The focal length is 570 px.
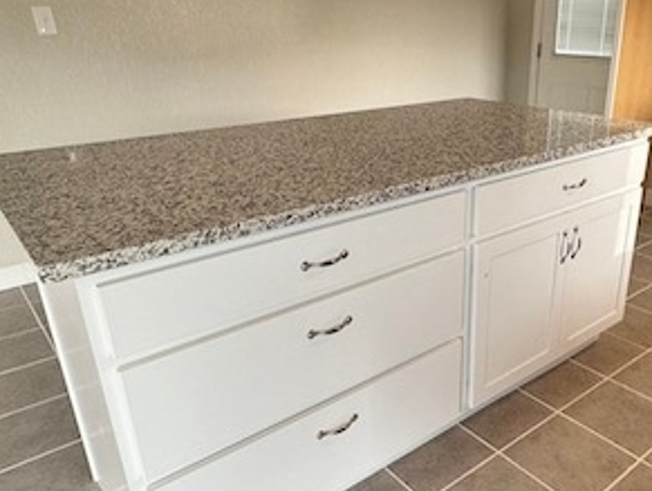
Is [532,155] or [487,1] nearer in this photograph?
[532,155]

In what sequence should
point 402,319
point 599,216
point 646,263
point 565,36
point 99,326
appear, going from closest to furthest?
point 99,326 < point 402,319 < point 599,216 < point 646,263 < point 565,36

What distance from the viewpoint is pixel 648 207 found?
3597mm

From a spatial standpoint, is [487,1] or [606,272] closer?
[606,272]

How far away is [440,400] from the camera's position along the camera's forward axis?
5.35 ft

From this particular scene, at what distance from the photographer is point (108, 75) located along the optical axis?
3.03m

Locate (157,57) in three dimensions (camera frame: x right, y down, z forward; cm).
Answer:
(-81, -94, 313)

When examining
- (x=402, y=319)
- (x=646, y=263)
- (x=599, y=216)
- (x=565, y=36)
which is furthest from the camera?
(x=565, y=36)

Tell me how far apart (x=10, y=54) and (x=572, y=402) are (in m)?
2.77

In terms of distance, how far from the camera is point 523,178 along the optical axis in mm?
1531

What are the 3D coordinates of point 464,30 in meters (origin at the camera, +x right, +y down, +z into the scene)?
(1.05, -1.56, 4.12)

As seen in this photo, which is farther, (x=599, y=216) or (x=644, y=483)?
(x=599, y=216)

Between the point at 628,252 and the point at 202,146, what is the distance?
1.51m

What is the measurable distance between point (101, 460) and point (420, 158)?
110cm

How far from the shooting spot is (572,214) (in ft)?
5.61

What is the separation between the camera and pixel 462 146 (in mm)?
1582

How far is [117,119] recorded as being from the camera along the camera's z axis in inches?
123

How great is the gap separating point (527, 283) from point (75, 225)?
3.98ft

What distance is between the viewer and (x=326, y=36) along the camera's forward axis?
359 centimetres

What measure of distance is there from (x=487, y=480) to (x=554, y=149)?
96 centimetres

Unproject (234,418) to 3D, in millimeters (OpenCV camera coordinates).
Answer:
(-181, 371, 1262)

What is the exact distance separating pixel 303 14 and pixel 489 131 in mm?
2068

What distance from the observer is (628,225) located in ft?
6.33
